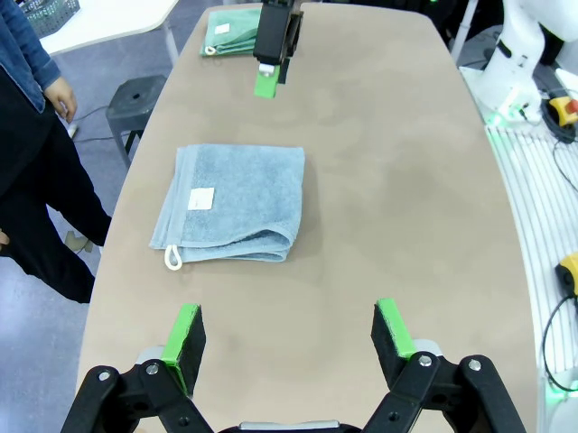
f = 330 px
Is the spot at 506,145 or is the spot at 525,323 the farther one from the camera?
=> I think the spot at 506,145.
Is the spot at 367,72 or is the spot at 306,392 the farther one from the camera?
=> I think the spot at 367,72.
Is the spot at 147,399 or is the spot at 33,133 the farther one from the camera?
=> I think the spot at 33,133.
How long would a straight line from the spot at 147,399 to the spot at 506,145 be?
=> Approximately 85.6 centimeters.
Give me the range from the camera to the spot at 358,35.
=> 63.6 centimeters from the camera.
